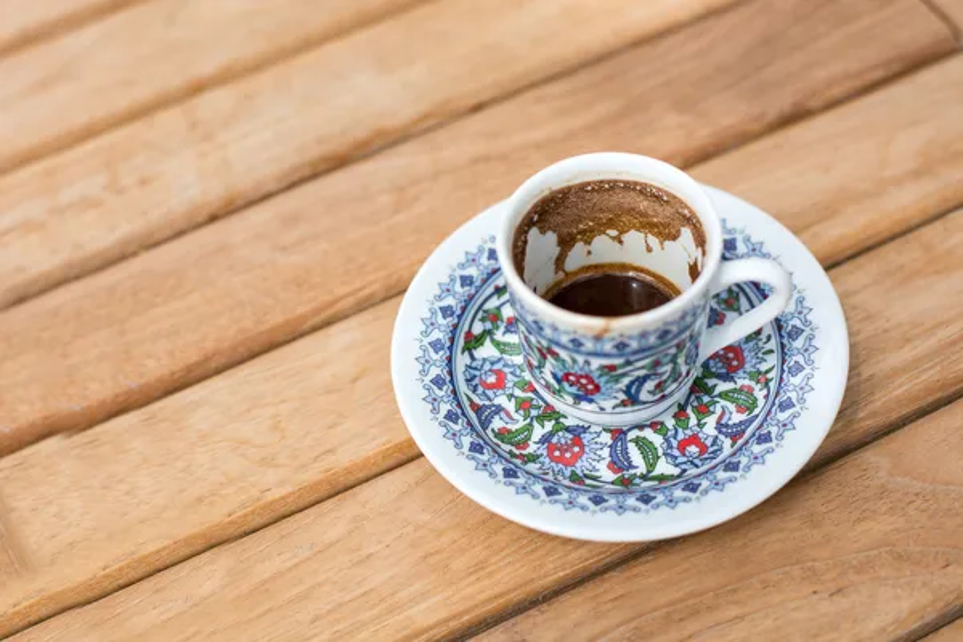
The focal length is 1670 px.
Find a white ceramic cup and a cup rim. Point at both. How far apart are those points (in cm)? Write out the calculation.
White ceramic cup: pixel (628, 342), depth ≈ 41.3 cm
Cup rim: pixel (602, 172), depth ≈ 44.2 cm
Gap in the image plane ≈ 4.5 cm
Depth gap = 44.2 - 41.3 = 2.9 cm
Straight-line distance = √(gap in the image plane² + depth gap²) = √(4.5² + 2.9²) = 5.4 cm
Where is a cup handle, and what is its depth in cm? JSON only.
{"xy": [756, 313], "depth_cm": 43.3}
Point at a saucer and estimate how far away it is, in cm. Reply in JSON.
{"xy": [604, 461], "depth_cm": 43.3}
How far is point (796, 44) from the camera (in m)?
0.53
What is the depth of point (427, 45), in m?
0.55
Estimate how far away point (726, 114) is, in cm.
51.9
